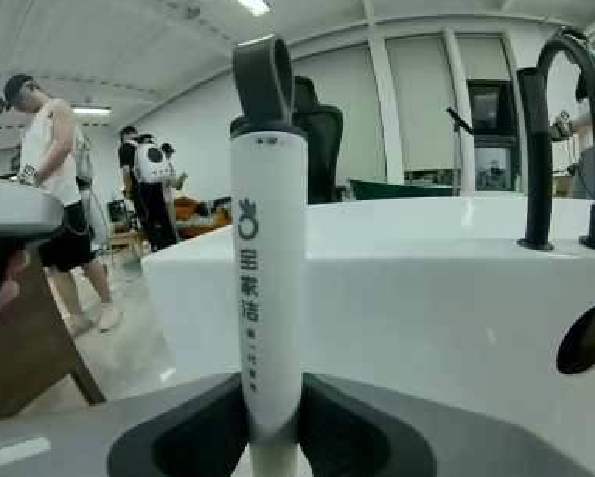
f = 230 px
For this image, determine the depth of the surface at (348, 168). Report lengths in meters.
3.117 m
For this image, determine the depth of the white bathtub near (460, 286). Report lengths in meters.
0.198 m
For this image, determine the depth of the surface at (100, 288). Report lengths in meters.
1.257 m
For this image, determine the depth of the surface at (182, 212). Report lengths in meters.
3.618 m
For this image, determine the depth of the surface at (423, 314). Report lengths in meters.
0.218 m
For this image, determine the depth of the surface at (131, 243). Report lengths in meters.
2.330 m
